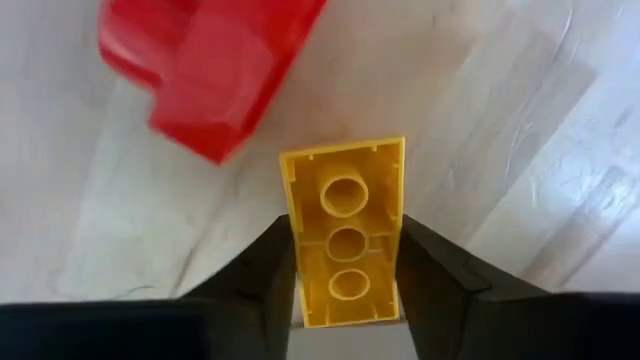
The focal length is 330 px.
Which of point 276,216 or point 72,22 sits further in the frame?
point 276,216

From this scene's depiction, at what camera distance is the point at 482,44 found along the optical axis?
0.319ft

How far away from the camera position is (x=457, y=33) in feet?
0.31

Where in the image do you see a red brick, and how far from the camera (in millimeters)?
(209, 69), 65 millimeters

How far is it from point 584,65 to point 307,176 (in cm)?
9.4

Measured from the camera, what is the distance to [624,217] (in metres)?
0.13

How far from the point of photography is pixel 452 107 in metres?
0.10

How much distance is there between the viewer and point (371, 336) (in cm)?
13.6

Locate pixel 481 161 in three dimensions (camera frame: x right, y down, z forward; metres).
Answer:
(0.056, -0.006, 0.113)

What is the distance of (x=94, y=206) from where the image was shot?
110 mm

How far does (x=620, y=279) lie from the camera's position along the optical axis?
14.1cm

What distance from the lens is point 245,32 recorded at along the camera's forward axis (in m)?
0.06

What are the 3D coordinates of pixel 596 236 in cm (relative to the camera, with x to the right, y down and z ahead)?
(11.2, 2.4, 13.1)

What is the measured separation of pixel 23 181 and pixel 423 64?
132 millimetres

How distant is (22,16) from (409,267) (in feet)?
0.40

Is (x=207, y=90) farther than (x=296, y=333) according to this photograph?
No

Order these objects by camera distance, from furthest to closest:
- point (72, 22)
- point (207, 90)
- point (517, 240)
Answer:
point (517, 240) > point (72, 22) > point (207, 90)

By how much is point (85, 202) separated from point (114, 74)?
4.5 cm

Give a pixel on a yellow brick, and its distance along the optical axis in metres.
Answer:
[344,230], 0.099 metres
